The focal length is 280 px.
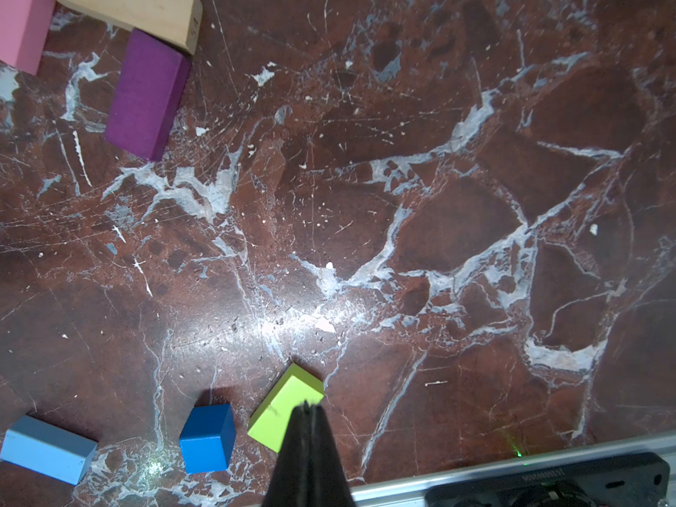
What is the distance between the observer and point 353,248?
0.203 metres

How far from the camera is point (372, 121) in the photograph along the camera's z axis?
0.185 meters

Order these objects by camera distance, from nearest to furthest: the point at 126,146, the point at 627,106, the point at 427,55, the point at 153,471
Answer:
the point at 126,146
the point at 427,55
the point at 627,106
the point at 153,471

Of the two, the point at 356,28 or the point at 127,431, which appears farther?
the point at 127,431

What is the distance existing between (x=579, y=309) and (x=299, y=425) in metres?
0.245

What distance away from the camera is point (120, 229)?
0.180 meters

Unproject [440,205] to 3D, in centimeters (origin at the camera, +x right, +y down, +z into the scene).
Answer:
(6.9, -3.1, 20.3)

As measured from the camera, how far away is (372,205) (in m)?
0.197

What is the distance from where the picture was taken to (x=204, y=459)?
0.634ft

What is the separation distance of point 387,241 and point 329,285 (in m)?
0.050

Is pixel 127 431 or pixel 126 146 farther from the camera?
pixel 127 431

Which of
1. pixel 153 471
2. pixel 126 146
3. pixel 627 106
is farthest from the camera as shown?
pixel 153 471

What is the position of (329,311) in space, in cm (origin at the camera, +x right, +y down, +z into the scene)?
(-0.7, 4.0, 21.1)

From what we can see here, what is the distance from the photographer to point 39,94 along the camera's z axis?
15.7 cm

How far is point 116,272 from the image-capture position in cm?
18.6

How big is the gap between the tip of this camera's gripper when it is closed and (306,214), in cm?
12.5

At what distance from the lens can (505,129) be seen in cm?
19.7

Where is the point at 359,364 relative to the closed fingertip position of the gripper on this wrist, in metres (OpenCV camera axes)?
(0.025, 0.030, 0.130)

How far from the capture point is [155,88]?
0.502 feet

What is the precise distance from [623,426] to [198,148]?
394mm

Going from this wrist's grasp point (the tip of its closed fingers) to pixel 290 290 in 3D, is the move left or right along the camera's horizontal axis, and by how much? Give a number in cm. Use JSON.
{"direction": "left", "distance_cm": 2.6}

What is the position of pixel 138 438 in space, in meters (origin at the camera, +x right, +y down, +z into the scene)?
(-0.166, 0.143, 0.218)

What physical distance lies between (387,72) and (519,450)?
30.0 centimetres

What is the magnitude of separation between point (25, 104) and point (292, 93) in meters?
0.167

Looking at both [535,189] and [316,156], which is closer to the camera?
[316,156]

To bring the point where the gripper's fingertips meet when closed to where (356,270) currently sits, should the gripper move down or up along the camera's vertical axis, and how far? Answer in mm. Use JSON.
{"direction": "up", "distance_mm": 39}

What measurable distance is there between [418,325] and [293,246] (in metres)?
0.110
